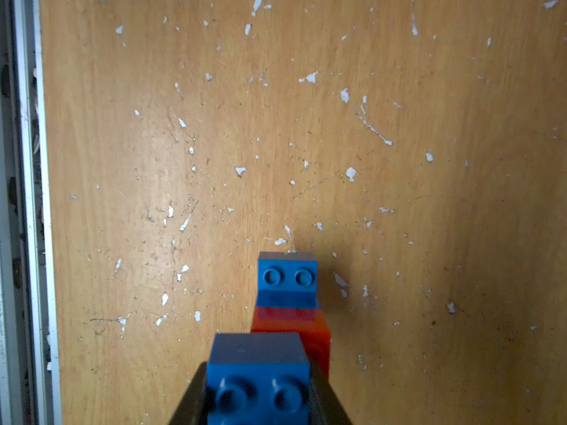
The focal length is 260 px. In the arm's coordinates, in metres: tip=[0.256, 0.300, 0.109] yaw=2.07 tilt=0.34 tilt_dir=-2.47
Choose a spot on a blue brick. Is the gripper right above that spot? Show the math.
Blue brick: at (258, 368)
Spot straight below the gripper: (251, 374)
Error right in the image ~ 0.004 m
Error up in the image ~ 0.015 m
Image right, in the arm's axes = (cos(yaw), sin(yaw)) = (cos(2.07), sin(2.07)) = (-0.479, 0.878)
Image up, in the arm's axes = (-sin(yaw), cos(yaw)) = (-0.878, -0.479)
Move = error right * image right + error up * image up = 0.004 * (-0.479, 0.878) + 0.015 * (-0.878, -0.479) = (-0.015, -0.004) m
Goal = tip + move = (0.256, 0.300) + (-0.015, -0.004) = (0.241, 0.296) m
Distance to move = sqrt((-0.015)**2 + (-0.004)**2) = 0.016 m
Lined up (within 0.02 m)? 0.016 < 0.02, so yes
